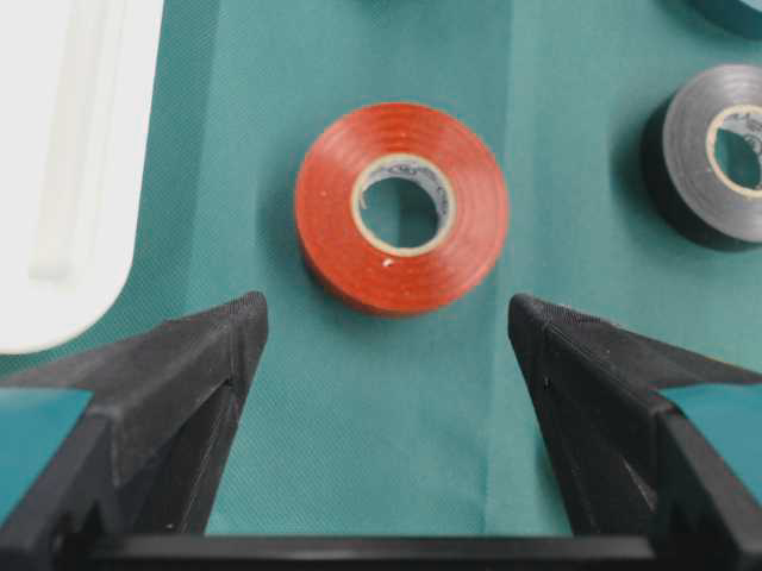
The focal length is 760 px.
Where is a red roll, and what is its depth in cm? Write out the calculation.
Pixel: (464, 214)
Endpoints: (294, 208), (506, 208)
Size in the image = 506 - 294 = 212 px
Real size ≈ 7.4 cm
Depth = focal length × real size / size in the image = 760 × 7.4 / 212 = 26.5 cm
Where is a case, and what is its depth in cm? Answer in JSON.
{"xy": [72, 179], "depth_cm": 26.1}
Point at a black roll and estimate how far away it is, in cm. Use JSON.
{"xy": [685, 167], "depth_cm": 28.0}
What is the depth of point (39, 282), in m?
0.253
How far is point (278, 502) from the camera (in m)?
0.253
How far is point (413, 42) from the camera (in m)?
0.292
